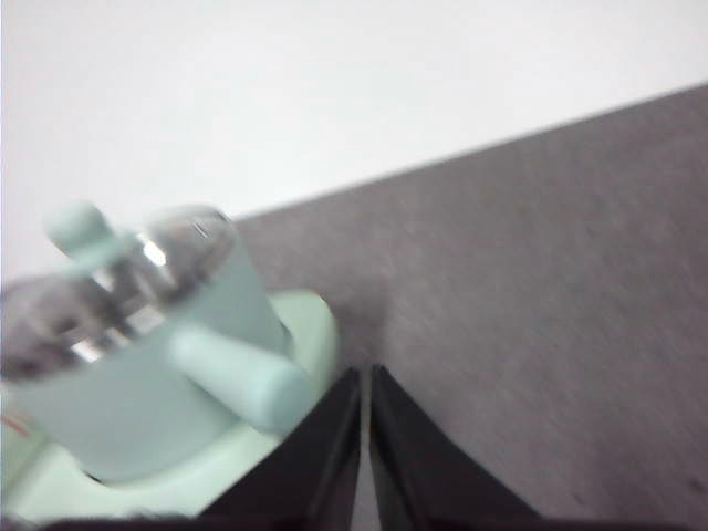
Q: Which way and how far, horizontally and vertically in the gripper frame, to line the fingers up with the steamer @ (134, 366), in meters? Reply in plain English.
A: The sideways and vertical offset from the gripper's axis to the steamer @ (134, 366) is 0.114 m left and 0.065 m down.
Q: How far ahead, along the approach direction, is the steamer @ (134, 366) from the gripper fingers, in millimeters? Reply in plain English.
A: The gripper's remaining advance to be level with the steamer @ (134, 366) is 110 mm.
